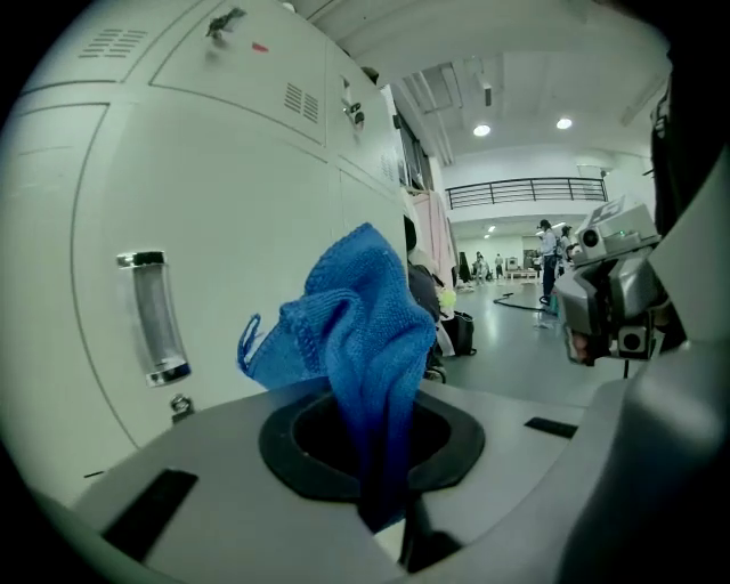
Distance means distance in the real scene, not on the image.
| point-to-point distance the point at (253, 281)–the point at (452, 217) | 575.3 centimetres. |
| camera-to-point at (500, 193) distance | 377.9 centimetres. |
| more distant: the point at (452, 217) or the point at (253, 281) | The point at (452, 217). |
| how much farther the point at (452, 281) is than the point at (297, 297) | 90.8 centimetres. |
| viewer distance to the point at (464, 145) | 357.5 centimetres. |
| the point at (390, 226) z-depth | 42.9 centimetres. |
